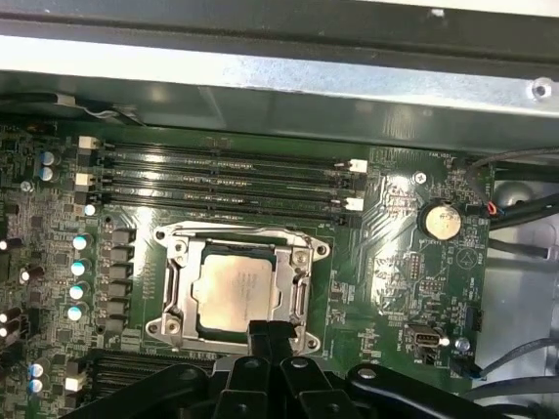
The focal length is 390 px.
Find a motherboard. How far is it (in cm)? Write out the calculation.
Pixel: (147, 238)
Edge pixels: (8, 267), (480, 301)
Apparent size = sqrt((480 - 8)^2 + (301 - 267)^2) = 473 px
Real size: about 28.4 cm
Depth = focal length * real size / apparent size = 390 * 28.4 / 473 = 23.4 cm
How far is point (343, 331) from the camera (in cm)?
23.0
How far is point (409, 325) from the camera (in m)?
0.226
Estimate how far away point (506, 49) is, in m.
0.074
